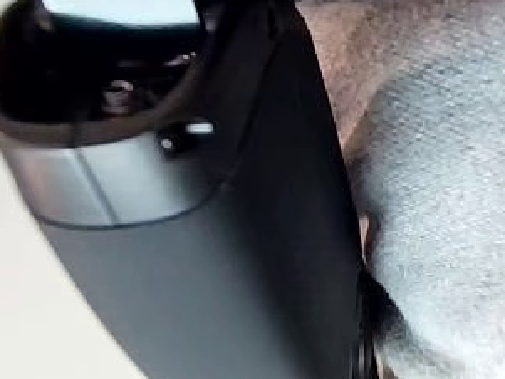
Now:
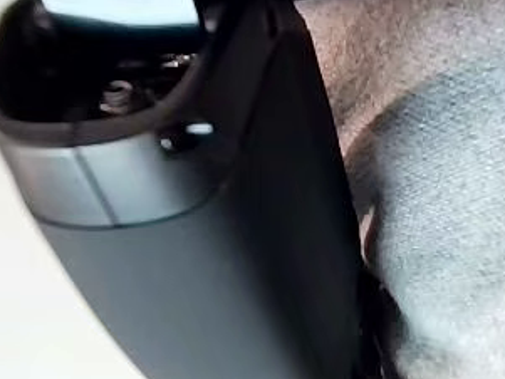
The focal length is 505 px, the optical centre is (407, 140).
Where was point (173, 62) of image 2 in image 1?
on the gripper
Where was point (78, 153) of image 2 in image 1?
on the gripper
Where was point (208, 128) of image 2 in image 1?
on the gripper
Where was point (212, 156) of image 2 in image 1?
on the gripper
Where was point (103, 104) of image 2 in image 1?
on the gripper
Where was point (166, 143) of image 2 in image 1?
on the gripper
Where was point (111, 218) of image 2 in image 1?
on the gripper
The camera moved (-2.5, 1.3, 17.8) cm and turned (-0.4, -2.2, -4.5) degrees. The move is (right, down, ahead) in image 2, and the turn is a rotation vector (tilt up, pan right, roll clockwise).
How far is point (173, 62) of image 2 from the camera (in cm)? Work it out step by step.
In image 1: it moves with the camera, so can't triangulate
Estimated depth ≈ 5.7 cm
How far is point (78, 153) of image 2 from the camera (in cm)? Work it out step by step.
In image 1: it moves with the camera, so can't triangulate
Estimated depth ≈ 4.8 cm
